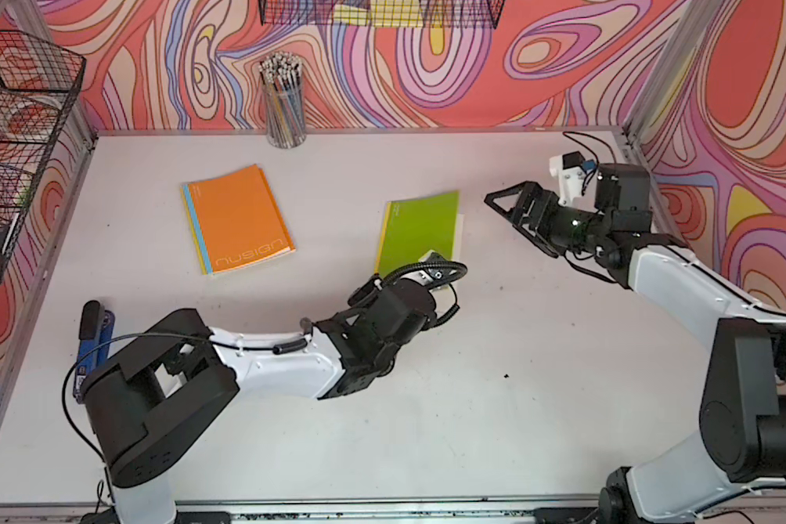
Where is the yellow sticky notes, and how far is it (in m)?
(398, 12), 0.841 m
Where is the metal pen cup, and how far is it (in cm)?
(285, 89), 109.0 cm
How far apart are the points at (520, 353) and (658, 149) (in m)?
0.581
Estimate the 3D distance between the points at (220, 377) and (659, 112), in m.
1.091
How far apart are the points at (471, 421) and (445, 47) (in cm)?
67.4
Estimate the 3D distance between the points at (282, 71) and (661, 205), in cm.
80.8
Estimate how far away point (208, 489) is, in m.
0.836
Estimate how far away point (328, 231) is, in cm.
105.7
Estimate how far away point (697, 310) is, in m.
0.552
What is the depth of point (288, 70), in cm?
107.2
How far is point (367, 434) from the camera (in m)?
0.844
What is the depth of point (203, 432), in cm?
47.0
